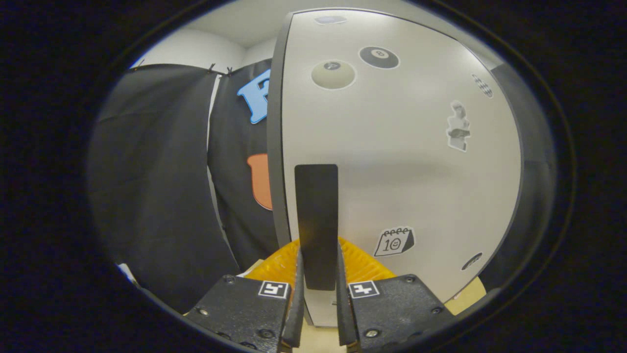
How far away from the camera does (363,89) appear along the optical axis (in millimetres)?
125

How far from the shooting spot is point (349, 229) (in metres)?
0.15

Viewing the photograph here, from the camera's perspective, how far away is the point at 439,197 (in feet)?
0.44

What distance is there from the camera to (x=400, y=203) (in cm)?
14.1

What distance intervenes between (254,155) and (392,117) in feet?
2.90

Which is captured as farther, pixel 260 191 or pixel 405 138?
pixel 260 191

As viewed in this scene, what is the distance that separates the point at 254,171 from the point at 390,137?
870 millimetres

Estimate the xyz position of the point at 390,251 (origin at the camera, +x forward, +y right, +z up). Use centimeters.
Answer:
(15.2, 8.1, -8.8)

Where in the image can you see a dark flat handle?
[316, 220]

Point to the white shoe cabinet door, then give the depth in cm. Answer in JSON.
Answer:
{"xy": [392, 162], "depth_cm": 13.4}

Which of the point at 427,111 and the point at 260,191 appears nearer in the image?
the point at 427,111

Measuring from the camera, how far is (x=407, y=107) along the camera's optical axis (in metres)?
0.12

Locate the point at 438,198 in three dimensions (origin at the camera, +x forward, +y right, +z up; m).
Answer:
(0.134, 0.126, -0.019)

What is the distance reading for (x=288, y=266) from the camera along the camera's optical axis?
98 millimetres

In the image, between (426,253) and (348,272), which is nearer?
(348,272)

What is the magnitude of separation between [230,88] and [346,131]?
1.23 m

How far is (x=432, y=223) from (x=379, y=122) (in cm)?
13.4

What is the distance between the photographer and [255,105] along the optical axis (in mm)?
821

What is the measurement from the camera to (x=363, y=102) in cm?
12.8
